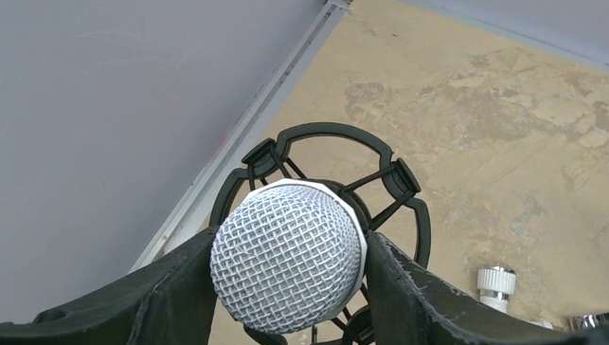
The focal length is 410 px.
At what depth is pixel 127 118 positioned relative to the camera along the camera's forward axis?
41.7cm

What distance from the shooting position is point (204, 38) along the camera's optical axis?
18.46 inches

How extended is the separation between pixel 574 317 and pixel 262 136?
42.2 cm

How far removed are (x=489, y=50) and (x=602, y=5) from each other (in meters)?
0.146

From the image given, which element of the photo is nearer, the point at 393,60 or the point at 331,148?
the point at 331,148

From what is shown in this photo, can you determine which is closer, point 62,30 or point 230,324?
point 62,30

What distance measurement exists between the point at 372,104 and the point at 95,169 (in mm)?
352

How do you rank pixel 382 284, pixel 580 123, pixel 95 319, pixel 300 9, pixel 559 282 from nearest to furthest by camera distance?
pixel 95 319, pixel 382 284, pixel 559 282, pixel 580 123, pixel 300 9

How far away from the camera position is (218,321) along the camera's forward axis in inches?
17.81

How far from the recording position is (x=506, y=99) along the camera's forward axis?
1.812ft

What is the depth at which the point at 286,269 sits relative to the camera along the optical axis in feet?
0.357

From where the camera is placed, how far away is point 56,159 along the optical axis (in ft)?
1.188

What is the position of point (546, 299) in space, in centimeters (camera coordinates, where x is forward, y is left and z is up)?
(43.9, -26.8, -14.0)

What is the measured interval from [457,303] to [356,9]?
0.630 metres

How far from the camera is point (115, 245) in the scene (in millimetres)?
481

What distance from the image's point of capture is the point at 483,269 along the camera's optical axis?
430 millimetres

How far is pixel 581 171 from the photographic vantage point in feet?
1.643

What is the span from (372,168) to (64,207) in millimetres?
344

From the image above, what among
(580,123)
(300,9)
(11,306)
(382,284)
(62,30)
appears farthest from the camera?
(300,9)

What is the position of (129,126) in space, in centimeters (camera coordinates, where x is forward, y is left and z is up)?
(42.4, 18.1, 4.7)

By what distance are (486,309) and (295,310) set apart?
4.9 centimetres

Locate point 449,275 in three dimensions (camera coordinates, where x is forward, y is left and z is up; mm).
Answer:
(457, -165, -117)

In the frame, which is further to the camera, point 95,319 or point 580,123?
point 580,123
